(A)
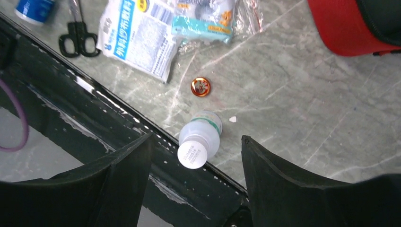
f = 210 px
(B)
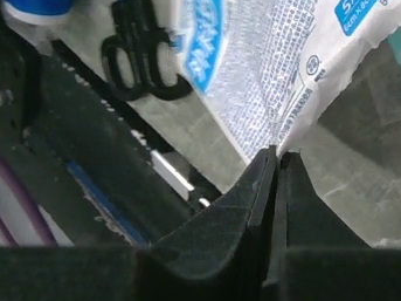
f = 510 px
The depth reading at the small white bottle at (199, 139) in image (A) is 19.7 cm.
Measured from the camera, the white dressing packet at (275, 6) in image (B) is 13.7 cm away.
